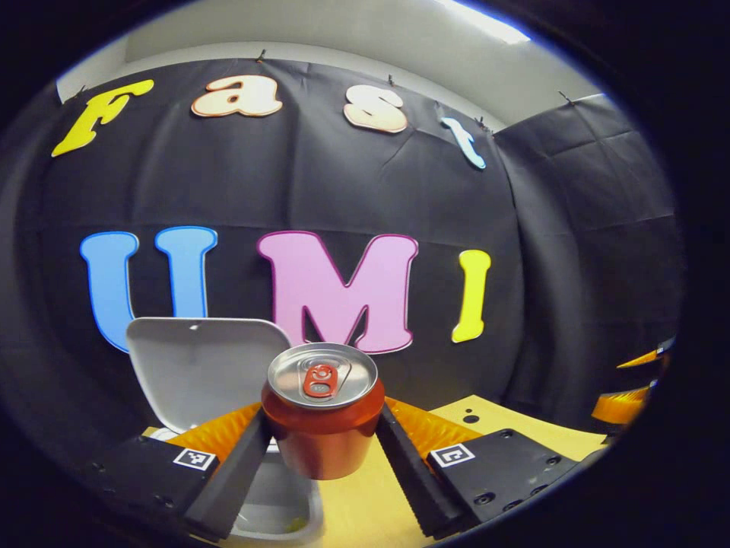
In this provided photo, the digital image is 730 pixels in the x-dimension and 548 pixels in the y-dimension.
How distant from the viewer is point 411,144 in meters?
0.586

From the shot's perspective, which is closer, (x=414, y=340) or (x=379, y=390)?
(x=379, y=390)

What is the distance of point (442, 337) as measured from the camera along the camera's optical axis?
63.9cm

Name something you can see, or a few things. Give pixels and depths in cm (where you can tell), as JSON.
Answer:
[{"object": "grey garbage bin", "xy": [281, 505]}, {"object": "red pop can", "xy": [323, 427], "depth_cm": 8.7}]

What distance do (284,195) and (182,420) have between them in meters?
0.481

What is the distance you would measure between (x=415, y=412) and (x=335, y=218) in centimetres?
46.0

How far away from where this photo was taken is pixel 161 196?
0.345m

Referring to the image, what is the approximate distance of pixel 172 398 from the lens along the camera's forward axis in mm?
174

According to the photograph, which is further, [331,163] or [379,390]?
[331,163]

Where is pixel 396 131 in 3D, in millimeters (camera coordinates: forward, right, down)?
(568, 107, -448)

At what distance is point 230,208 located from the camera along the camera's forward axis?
1.362ft

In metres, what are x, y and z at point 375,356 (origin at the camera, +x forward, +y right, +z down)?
(0.558, 0.030, 0.225)

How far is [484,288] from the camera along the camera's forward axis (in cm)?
69.6

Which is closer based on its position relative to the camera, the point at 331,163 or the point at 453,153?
the point at 331,163

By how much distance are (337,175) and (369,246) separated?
19.8 cm

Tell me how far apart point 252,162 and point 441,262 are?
52.6cm

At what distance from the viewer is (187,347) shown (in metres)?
0.181

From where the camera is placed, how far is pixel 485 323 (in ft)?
2.339
